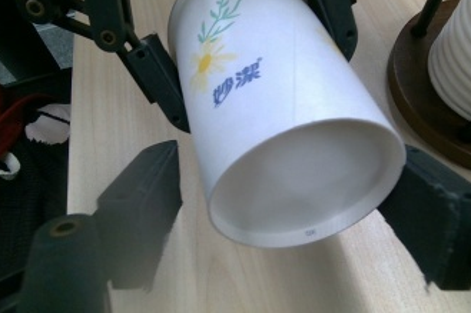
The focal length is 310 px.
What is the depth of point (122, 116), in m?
0.175
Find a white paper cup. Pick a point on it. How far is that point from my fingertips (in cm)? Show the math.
Where the fingertips would meet: pixel (274, 159), depth: about 11.2 cm
White paper cup: pixel (299, 147), depth: about 7.7 cm
Forward = object depth - fingertip depth = 7.7 - 11.2 = -3.5 cm
Right of the fingertips: about 0.3 cm
Down from the fingertips: about -0.5 cm
Straight-line distance = sqrt(forward^2 + right^2 + down^2) = sqrt((-3.5)^2 + 0.3^2 + (-0.5)^2) = 3.5 cm
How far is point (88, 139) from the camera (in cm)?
17.0
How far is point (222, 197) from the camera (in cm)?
7.8
